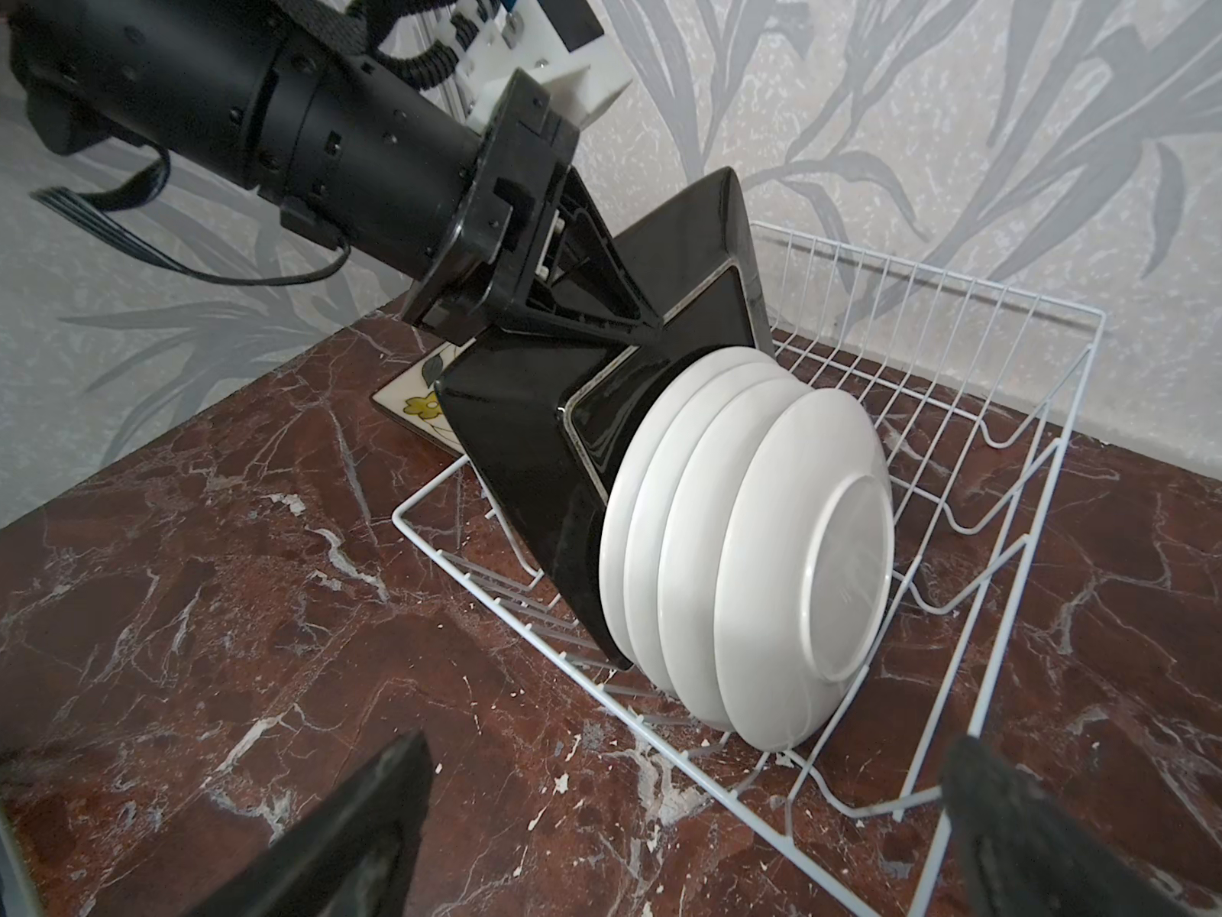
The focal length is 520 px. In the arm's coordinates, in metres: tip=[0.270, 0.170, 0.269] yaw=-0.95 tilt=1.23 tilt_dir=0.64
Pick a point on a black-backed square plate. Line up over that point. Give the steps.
Black-backed square plate: at (520, 461)
Going straight down, the gripper lands at: (704, 912)
Offset right in the picture ≈ -0.071 m
Offset up in the picture ≈ 0.132 m
Picture right, in the arm's axes = (cos(yaw), sin(yaw)) = (cos(-0.95), sin(-0.95)) = (0.582, -0.813)
Picture up, in the arm's axes = (-sin(yaw), cos(yaw)) = (0.813, 0.582)
Move = offset right × picture right + offset up × picture up = -0.071 × (0.582, -0.813) + 0.132 × (0.813, 0.582) = (0.066, 0.135) m
Target = tip + move = (0.270, 0.170) + (0.066, 0.135) = (0.336, 0.305) m
Length of the move = √(0.066² + 0.135²) = 0.150 m
Lined up to begin with (within 0.02 m)? 0.150 ≥ 0.02, so no
